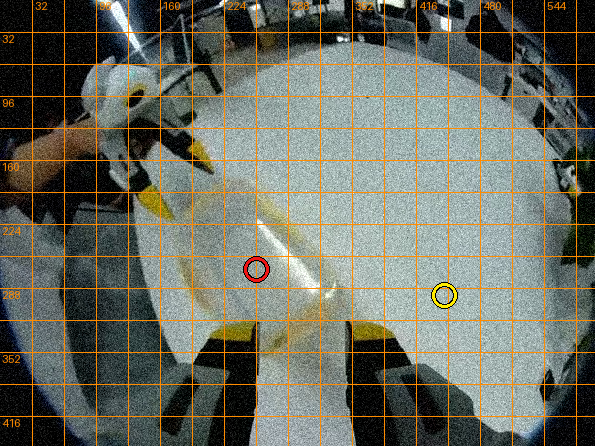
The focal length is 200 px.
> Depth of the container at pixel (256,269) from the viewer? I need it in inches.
9.3 in or so.
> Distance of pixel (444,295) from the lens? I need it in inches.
Pixel (444,295) sits about 6.8 in away.
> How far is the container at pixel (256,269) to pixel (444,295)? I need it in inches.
Around 9.2 in.
